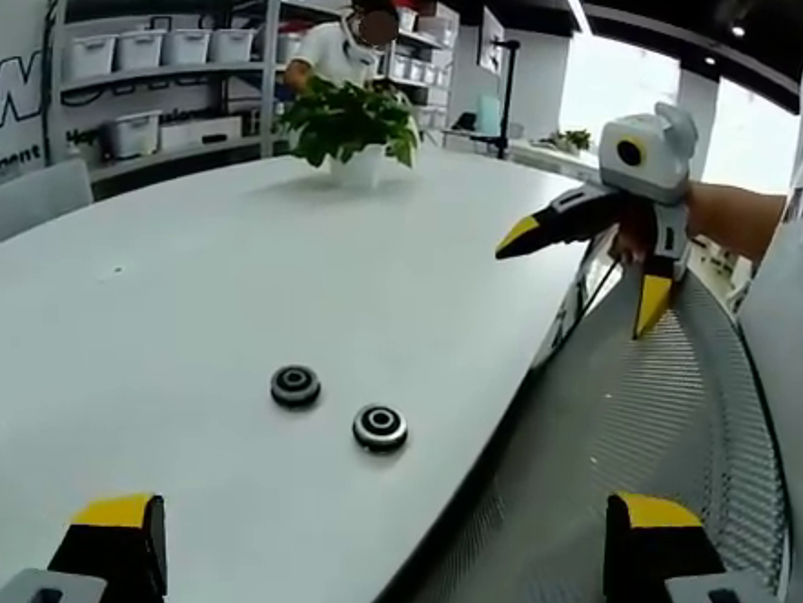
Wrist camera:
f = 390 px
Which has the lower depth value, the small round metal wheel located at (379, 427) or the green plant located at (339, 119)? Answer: The small round metal wheel is closest.
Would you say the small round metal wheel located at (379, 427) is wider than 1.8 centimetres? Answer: Yes
